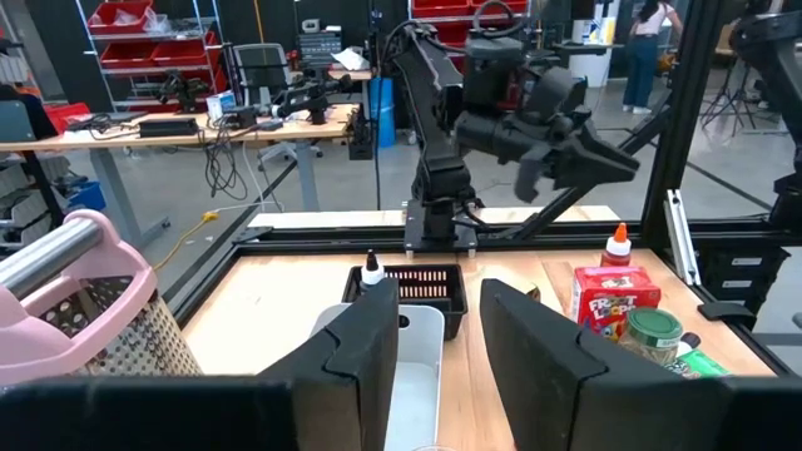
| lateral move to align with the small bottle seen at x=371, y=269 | 2.0 in left |
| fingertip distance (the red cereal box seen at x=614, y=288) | 12.6 in |
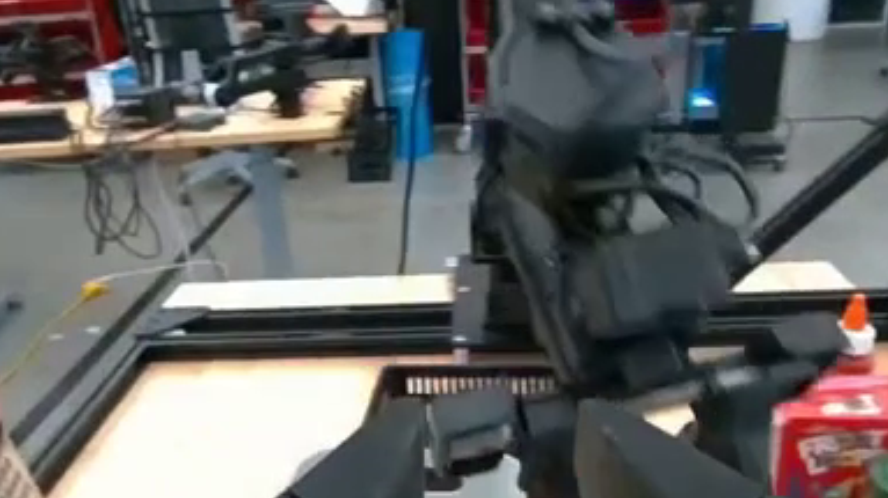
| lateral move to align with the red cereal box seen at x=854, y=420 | 7.5 in right |
